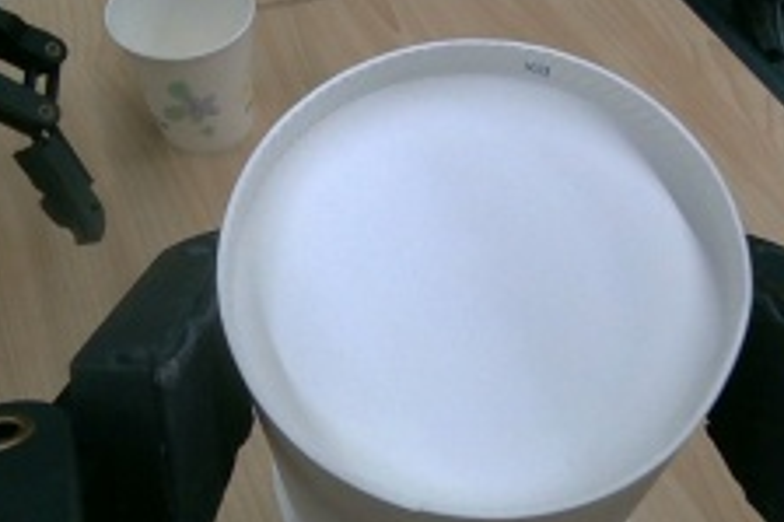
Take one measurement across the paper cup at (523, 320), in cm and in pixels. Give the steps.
True size ≈ 5.3 cm
Edge pixels: (256, 405), (743, 251)
Size in pixels = √((743 - 256)² + (405 - 251)²) = 511 px
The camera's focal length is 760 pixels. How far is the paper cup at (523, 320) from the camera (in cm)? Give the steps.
Depth = focal length × true size / size in pixels = 760 × 5.3 / 511 = 7.9 cm
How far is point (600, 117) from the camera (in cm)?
9.2
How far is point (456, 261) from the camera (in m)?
0.09
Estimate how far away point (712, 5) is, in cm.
151.2
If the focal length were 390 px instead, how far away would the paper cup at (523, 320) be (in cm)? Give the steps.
Depth = focal length × true size / size in pixels = 390 × 5.3 / 511 = 4.0 cm
